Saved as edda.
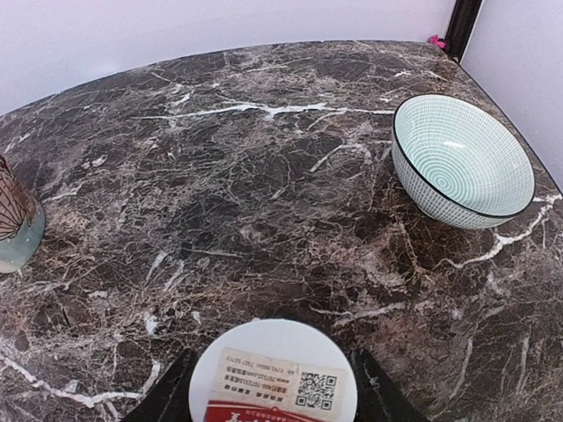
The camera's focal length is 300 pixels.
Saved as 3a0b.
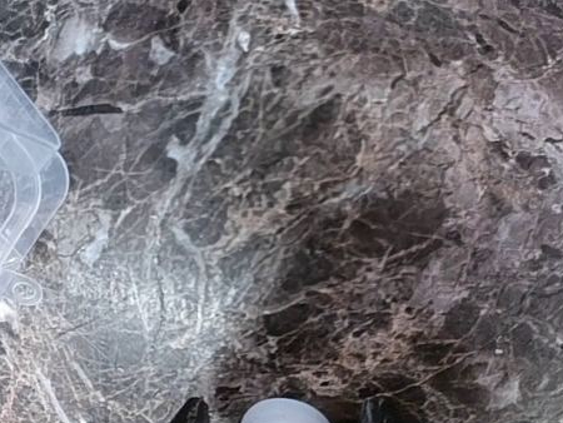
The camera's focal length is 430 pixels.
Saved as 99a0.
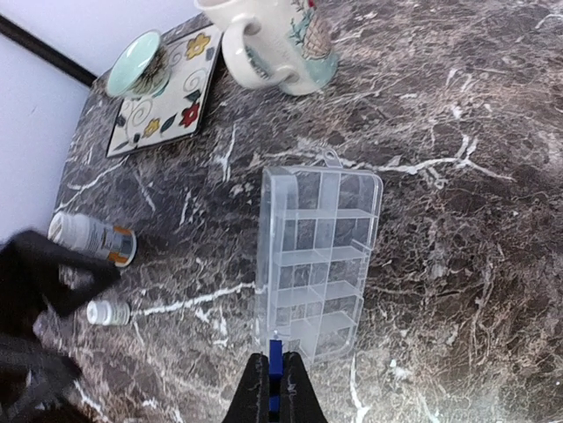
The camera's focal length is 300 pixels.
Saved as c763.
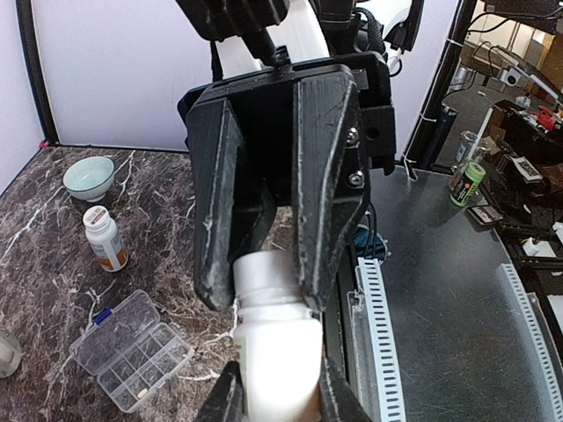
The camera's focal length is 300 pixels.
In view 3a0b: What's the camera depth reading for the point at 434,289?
8.9 cm
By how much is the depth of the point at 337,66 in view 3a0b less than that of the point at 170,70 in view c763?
53.4 cm
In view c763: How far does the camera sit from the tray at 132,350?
35.3 cm
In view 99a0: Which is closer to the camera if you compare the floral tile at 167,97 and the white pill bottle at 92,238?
The white pill bottle
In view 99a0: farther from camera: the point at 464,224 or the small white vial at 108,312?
The small white vial at 108,312
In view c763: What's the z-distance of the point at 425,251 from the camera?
54.7 cm
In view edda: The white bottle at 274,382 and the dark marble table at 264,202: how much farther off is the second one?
15.7 cm
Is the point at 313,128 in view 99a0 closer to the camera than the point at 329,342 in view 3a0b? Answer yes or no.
No
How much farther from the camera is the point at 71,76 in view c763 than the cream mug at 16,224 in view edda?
43.7 cm
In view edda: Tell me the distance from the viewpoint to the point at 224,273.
18.9 cm
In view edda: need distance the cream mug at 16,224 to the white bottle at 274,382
22.8 cm
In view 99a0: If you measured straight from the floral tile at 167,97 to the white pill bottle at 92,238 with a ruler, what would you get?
22.9 cm
